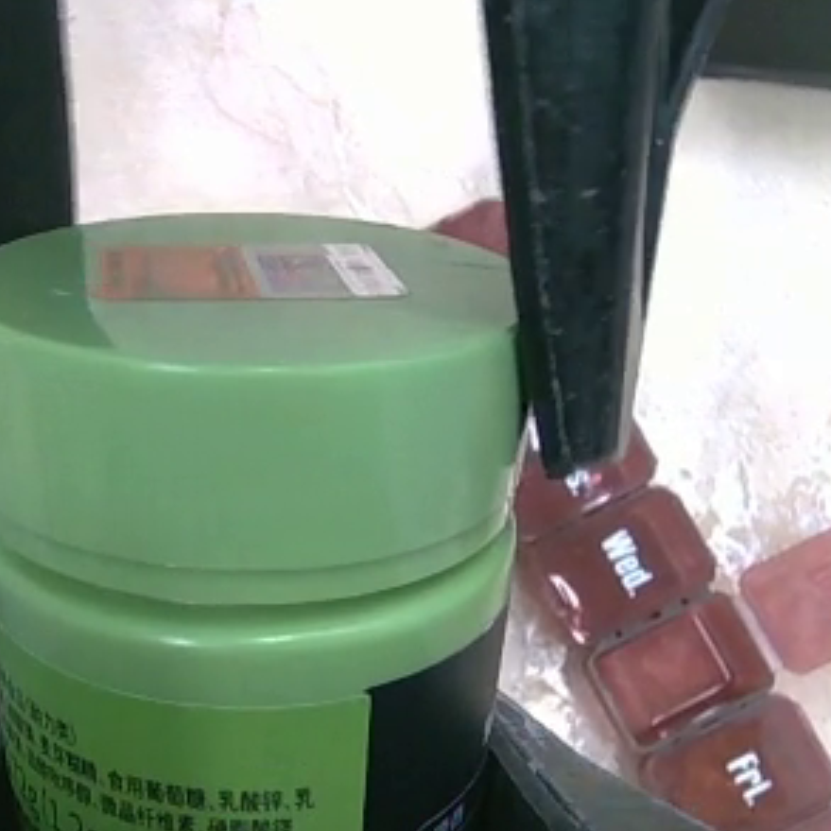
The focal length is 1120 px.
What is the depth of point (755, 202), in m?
0.304
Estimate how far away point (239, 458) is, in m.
0.077
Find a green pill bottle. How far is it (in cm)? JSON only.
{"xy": [242, 426], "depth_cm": 7.6}
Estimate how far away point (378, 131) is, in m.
0.318
